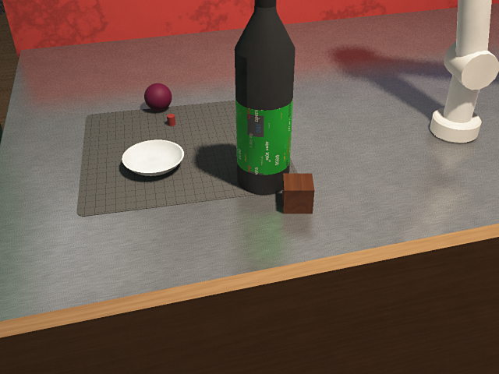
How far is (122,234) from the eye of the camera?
79.0 cm

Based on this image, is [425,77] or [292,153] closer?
[292,153]

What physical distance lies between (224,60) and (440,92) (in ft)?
1.71

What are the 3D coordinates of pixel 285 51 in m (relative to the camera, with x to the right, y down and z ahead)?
(0.051, -0.189, 0.738)

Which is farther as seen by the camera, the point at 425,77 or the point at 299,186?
the point at 425,77

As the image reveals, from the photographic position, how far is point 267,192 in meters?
0.86

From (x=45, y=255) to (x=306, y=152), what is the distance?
48.0 centimetres

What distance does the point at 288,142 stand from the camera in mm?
834

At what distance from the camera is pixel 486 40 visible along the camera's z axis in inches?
35.40

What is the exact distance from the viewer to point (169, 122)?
104.7cm

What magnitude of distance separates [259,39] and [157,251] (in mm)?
331

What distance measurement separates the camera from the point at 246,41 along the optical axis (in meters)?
0.74

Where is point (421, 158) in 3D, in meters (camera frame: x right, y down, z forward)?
(0.311, -0.051, 0.955)

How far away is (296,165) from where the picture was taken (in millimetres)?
939

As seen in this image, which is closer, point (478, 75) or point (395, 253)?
point (395, 253)

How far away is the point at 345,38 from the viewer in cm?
144.2

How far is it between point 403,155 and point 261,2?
41.1cm
